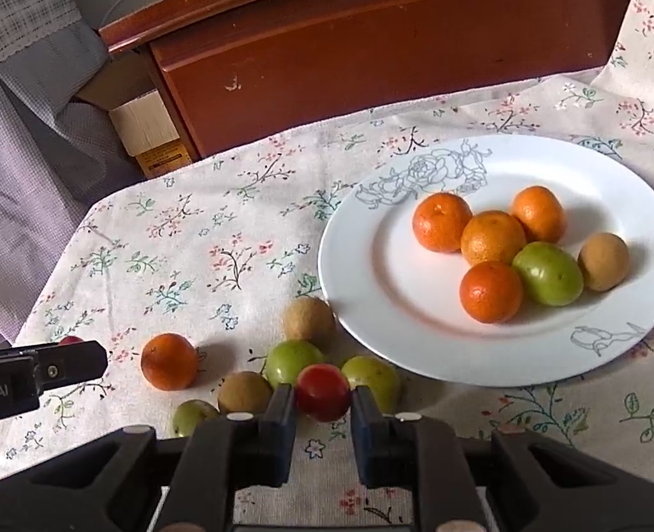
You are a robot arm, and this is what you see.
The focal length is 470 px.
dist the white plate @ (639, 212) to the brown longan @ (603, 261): 0.065 m.
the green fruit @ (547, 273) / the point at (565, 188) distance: 0.102 m.
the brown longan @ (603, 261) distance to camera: 0.198 m.
